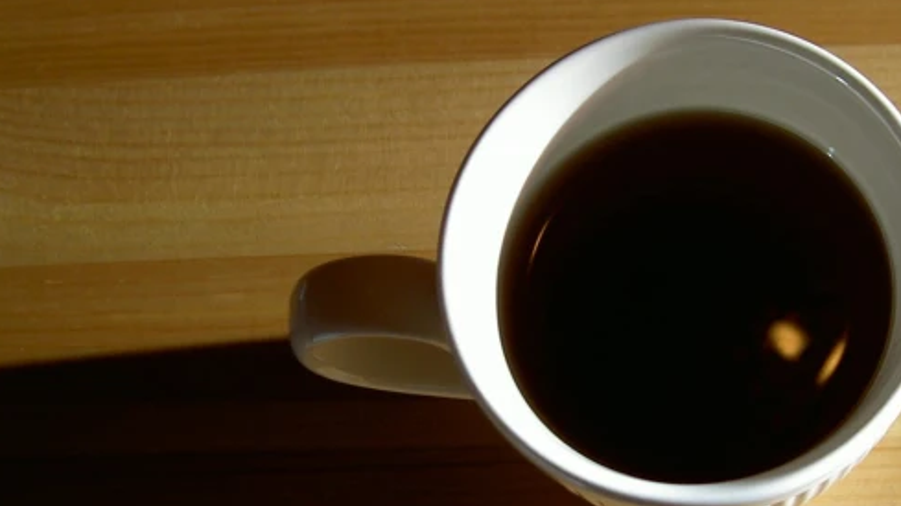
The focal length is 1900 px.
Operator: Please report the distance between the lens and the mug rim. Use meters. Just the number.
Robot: 0.299
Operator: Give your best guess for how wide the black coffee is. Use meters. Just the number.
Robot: 0.074
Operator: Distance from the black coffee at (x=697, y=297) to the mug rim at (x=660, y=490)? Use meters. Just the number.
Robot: 0.077
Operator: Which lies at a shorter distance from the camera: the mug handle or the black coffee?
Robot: mug handle
